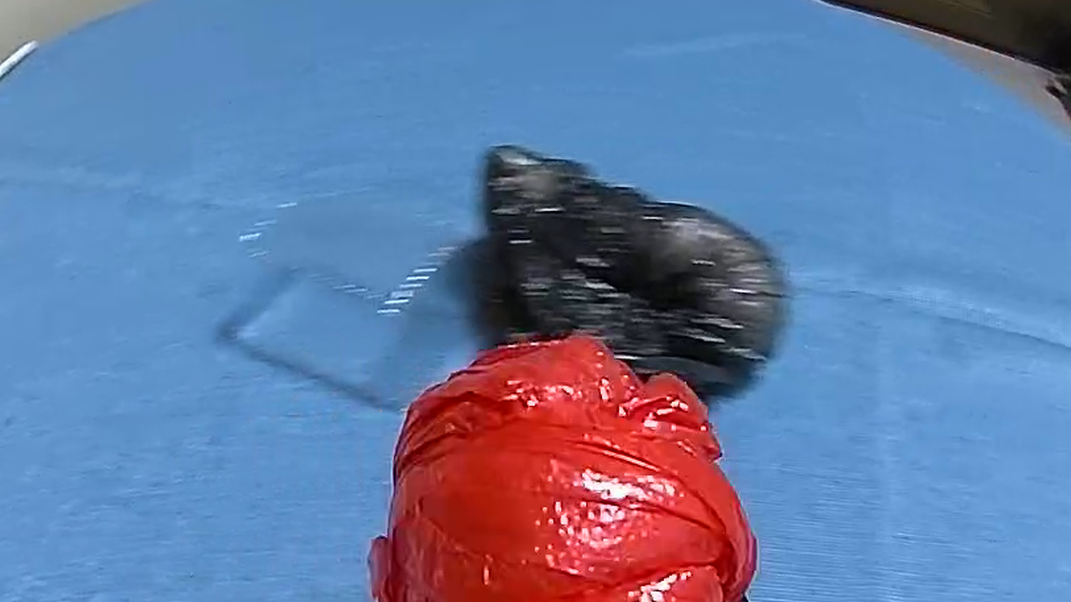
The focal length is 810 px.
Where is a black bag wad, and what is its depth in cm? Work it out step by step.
Location: (626, 272)
Opposite edges: (489, 232), (781, 322)
Apparent size = sqrt((781 - 489)**2 + (322 - 232)**2) = 306 px
Real size ~ 10.3 cm
Distance from the camera = focal length * real size / apparent size = 810 * 10.3 / 306 = 27.3 cm
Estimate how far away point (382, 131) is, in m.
0.39
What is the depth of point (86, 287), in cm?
30.1
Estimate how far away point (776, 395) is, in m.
0.28
